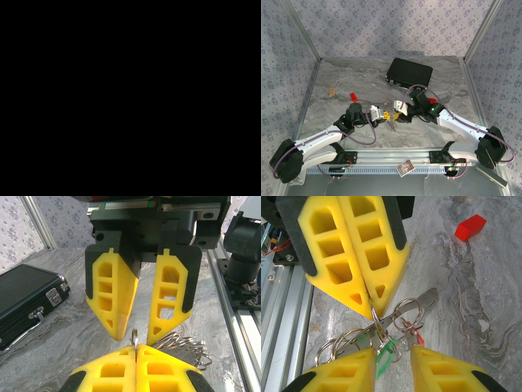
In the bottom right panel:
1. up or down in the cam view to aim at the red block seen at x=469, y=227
up
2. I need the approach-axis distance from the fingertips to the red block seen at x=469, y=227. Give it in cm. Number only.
29.3
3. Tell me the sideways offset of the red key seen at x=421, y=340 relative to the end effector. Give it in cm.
right by 4.5
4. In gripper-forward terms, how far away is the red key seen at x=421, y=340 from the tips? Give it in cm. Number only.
12.4
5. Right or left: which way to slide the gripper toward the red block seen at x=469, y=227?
right
